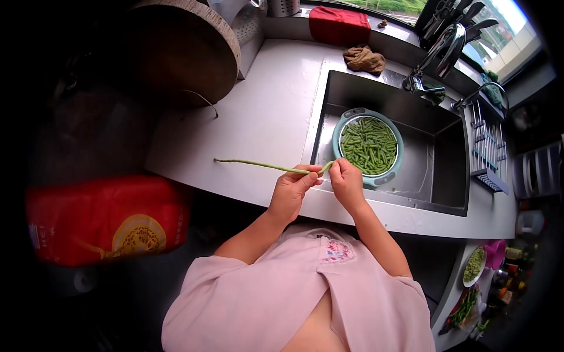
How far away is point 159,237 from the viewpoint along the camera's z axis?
0.408 metres

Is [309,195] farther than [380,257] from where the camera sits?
Yes

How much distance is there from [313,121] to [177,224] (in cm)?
55.5

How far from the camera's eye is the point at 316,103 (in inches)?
18.65

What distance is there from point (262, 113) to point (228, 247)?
36.0 cm

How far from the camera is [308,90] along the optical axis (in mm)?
484

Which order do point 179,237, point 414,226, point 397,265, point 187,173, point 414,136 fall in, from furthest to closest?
point 414,136 → point 179,237 → point 187,173 → point 414,226 → point 397,265

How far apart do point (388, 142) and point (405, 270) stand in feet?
1.418

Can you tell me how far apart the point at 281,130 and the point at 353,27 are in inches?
16.38

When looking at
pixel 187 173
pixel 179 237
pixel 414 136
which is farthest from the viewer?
pixel 414 136

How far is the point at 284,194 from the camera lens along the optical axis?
1.046 feet

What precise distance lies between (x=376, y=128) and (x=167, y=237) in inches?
32.00

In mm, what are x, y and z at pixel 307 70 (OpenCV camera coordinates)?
(22, -325, 496)

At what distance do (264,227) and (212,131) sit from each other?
0.333m

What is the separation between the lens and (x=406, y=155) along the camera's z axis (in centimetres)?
66.8

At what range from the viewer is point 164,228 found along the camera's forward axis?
1.444 feet

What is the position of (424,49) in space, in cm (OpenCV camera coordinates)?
(42.9, -43.3, 39.5)

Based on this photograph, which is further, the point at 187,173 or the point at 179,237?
the point at 179,237

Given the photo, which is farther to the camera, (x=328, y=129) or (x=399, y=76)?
(x=328, y=129)

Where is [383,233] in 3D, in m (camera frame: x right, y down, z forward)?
(0.169, 0.119, 0.323)

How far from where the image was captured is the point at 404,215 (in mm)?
420

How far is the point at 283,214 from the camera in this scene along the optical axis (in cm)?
31.6

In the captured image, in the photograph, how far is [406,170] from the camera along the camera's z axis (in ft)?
2.149
